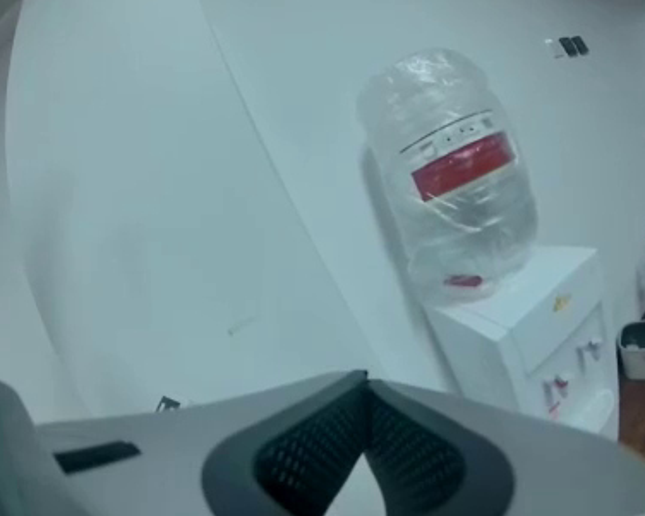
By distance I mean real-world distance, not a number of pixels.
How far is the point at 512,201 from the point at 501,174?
0.170 feet

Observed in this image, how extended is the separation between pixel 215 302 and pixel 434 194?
15.22 inches

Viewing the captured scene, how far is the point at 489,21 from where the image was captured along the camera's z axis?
0.62 metres

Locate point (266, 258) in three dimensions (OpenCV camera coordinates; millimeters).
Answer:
(-80, 0, 374)

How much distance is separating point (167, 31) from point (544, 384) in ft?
3.12

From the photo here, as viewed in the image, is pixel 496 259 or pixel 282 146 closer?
pixel 496 259

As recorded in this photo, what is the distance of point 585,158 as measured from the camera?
638 mm

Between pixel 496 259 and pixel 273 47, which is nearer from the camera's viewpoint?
pixel 496 259

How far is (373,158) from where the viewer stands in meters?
0.61

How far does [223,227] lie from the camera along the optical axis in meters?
0.37

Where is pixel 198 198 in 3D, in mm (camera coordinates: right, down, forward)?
(-185, -86, 368)

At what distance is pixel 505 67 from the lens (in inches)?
24.47

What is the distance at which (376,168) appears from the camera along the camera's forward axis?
1.990 feet

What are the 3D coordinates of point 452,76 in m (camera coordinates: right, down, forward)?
(0.210, -0.309, 0.341)

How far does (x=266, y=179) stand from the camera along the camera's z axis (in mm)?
371

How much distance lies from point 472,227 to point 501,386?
0.30 metres

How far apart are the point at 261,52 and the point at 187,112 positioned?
0.40 metres

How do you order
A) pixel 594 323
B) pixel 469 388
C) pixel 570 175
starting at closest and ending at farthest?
pixel 594 323, pixel 469 388, pixel 570 175

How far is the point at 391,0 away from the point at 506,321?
3.272 ft

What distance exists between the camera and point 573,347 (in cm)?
33.9

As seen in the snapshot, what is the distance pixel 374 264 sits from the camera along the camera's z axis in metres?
0.61

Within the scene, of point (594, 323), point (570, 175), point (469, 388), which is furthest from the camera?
point (570, 175)

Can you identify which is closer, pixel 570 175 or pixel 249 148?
pixel 249 148
